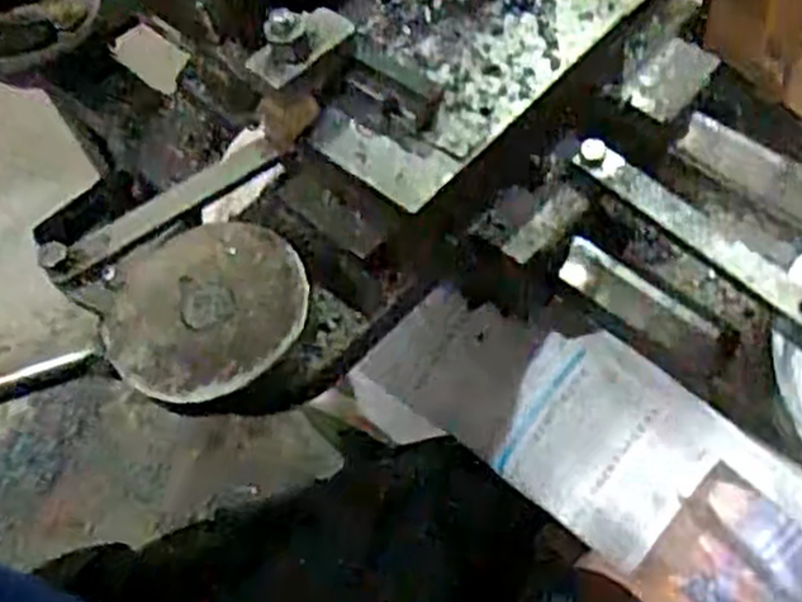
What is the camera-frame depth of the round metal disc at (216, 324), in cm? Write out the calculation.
Edges: (102, 314), (308, 313)
Real size parallel to the image plane ≈ 10.2 cm
Size in the image = √((308 − 102)² + (314 − 313)²) = 206 px
Focal length ≈ 930 px
Depth = focal length × real size ÷ size in the image = 930 × 10.2 ÷ 206 = 46.0 cm
